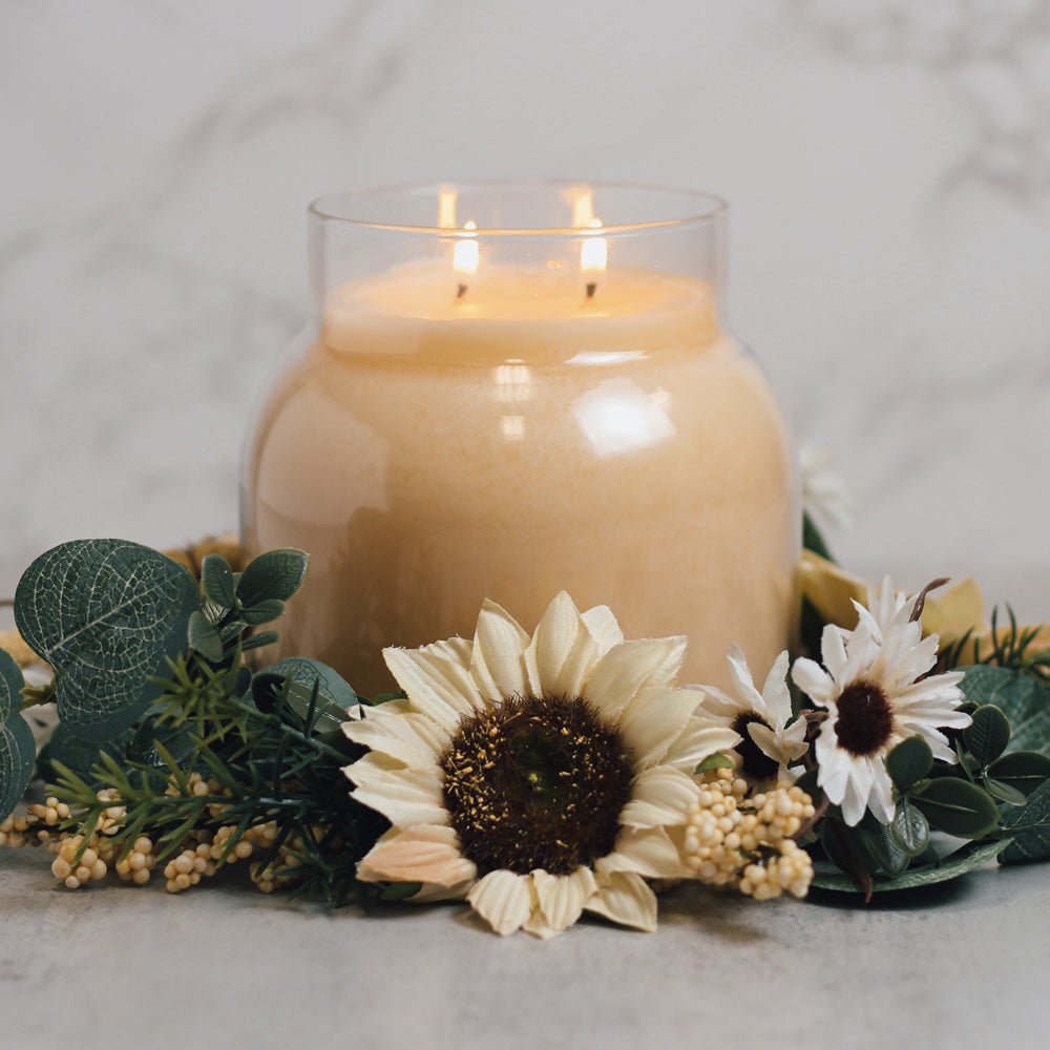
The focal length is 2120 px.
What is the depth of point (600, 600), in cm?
48.6
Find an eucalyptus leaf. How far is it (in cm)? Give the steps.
Position in the image: (105, 626)
Opposite edges: (101, 739), (107, 540)
Size in pixels = √((107 - 101)² + (739 - 540)²) = 199 px
True size ≈ 4.4 cm
Distance = focal length · true size / size in pixels = 2120 · 4.4 / 199 = 46.9 cm
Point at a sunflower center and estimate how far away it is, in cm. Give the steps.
Position in the image: (536, 784)
Opposite edges: (445, 805), (632, 763)
Size in pixels = √((632 - 445)² + (805 - 763)²) = 192 px
True size ≈ 4.1 cm
Distance = focal length · true size / size in pixels = 2120 · 4.1 / 192 = 45.3 cm
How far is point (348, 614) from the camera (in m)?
0.49
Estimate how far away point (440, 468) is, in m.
0.48
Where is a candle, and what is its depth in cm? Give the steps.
Position in the image: (526, 459)
Opposite edges: (253, 442), (791, 476)
Size in pixels = √((791 - 253)² + (476 - 442)²) = 539 px
True size ≈ 12.6 cm
Distance = focal length · true size / size in pixels = 2120 · 12.6 / 539 = 49.6 cm
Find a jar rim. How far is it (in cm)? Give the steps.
Position in the image: (361, 198)
Opposite edges: (308, 208), (727, 205)
Size in pixels = √((727 - 308)² + (208 - 205)²) = 419 px
True size ≈ 11.0 cm
Distance = focal length · true size / size in pixels = 2120 · 11.0 / 419 = 55.7 cm
